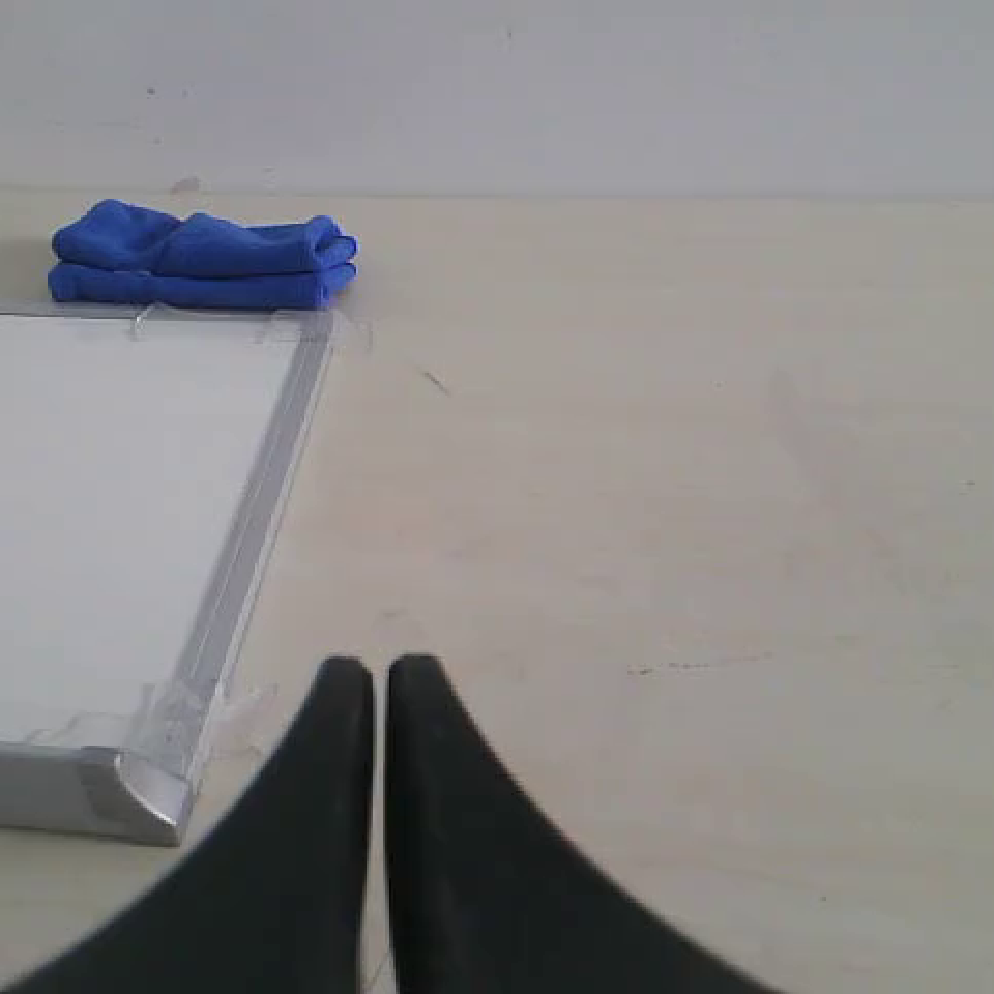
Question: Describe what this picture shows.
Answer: A dark two-fingered gripper points over a pale, scuffed surface, with a folded blue cloth and a white panel with a silver frame on the left.

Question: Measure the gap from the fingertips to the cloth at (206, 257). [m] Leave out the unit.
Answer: 0.443

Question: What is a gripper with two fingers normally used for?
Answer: Grasping and moving objects

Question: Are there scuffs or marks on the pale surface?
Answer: Yes, it has several small scuffs and dark marks.

